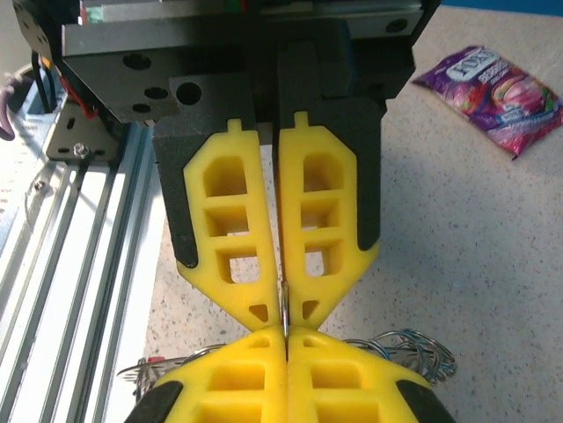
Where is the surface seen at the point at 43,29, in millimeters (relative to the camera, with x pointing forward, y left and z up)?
(267, 188, 145)

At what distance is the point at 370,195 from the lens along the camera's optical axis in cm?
9.1

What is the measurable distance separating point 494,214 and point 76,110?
1.522ft

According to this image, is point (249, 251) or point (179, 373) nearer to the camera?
point (179, 373)

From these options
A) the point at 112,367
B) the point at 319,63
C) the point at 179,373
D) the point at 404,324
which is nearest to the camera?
the point at 179,373

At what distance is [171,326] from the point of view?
0.285 m

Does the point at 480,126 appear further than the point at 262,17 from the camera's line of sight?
Yes

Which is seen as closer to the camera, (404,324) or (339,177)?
(339,177)

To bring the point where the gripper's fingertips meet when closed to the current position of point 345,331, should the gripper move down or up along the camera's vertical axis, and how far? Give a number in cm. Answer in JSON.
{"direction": "down", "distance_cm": 6.6}

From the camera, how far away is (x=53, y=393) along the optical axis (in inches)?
10.05

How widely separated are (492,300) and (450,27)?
0.421 metres

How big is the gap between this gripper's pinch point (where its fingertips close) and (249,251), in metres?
0.027

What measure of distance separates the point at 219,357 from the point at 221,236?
0.099ft

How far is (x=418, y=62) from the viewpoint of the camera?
47.5 cm

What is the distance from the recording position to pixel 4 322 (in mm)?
273

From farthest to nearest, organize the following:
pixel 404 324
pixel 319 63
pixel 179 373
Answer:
pixel 404 324 > pixel 319 63 > pixel 179 373

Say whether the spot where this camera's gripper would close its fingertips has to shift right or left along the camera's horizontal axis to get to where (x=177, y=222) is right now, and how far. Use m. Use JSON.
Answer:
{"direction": "left", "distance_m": 0.028}

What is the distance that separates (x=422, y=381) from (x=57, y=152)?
385 millimetres

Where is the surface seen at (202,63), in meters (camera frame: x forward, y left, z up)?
(0.089, 0.021, 0.039)

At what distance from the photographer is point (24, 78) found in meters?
0.388

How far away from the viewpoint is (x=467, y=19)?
1.758 feet

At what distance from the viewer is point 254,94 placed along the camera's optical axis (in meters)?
0.100

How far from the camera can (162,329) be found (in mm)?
283

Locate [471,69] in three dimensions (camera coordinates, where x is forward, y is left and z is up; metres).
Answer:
(0.430, -0.239, 0.184)

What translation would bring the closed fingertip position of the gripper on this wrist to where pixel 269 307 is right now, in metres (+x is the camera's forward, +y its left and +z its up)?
(0.000, 0.005, 0.010)

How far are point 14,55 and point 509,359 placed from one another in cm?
62.4

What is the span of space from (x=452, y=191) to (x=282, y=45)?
0.346 m
